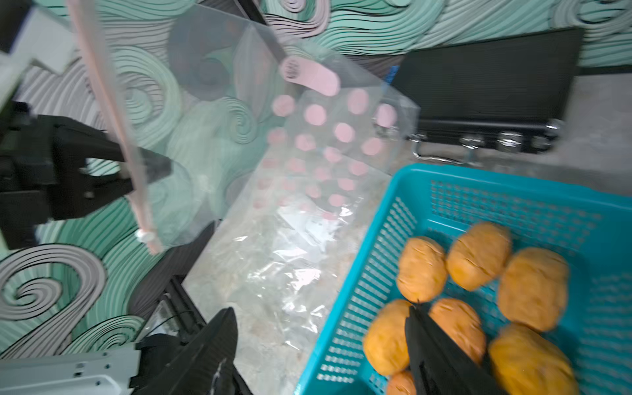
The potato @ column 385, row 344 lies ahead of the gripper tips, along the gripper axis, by 0.113 metres.
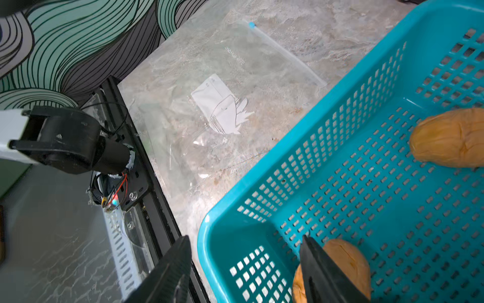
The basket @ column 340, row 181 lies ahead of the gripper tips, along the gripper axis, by 0.136 metres.
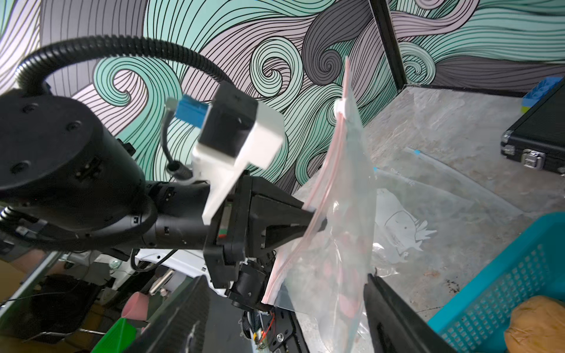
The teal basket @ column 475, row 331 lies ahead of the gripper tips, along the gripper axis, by 0.090 metres.
